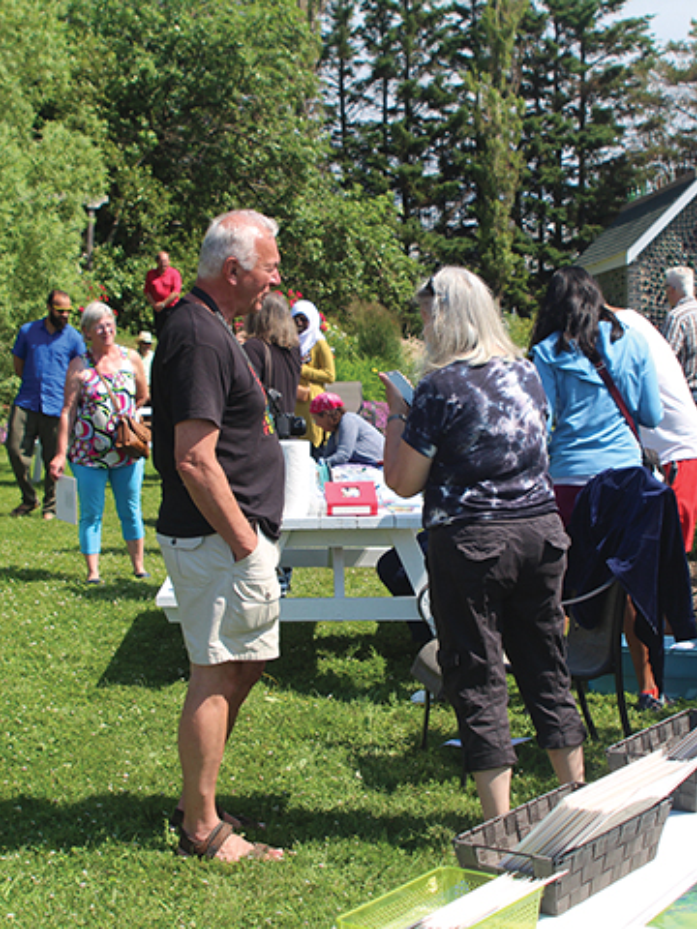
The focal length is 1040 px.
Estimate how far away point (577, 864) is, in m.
1.686
